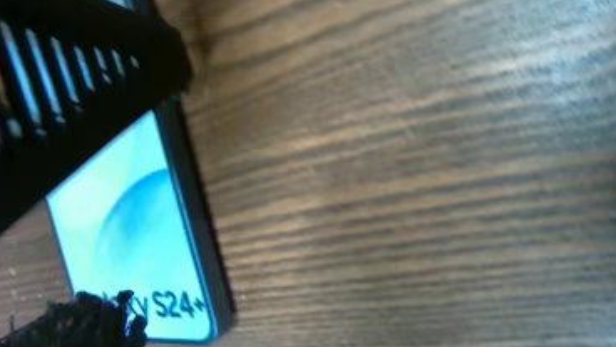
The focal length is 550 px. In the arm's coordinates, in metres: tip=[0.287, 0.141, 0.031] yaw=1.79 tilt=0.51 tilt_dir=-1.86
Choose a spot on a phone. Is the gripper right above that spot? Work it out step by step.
Phone: at (136, 237)
Spot straight below the gripper: (464, 243)
Error right in the picture ≈ -0.111 m
Error up in the picture ≈ -0.018 m
Picture right, in the arm's axes = (cos(yaw), sin(yaw)) = (cos(1.79), sin(1.79)) = (-0.217, 0.976)
Picture up, in the arm's axes = (-sin(yaw), cos(yaw)) = (-0.976, -0.217)
Move = error right × picture right + error up × picture up = -0.111 × (-0.217, 0.976) + (-0.018) × (-0.976, -0.217) = (0.042, -0.104) m
Target = tip + move = (0.287, 0.141) + (0.042, -0.104) = (0.329, 0.037) m
Length of the move = √(0.042² + (-0.104)²) = 0.112 m
Lined up (within 0.02 m)? 0.112 ≥ 0.02, so no
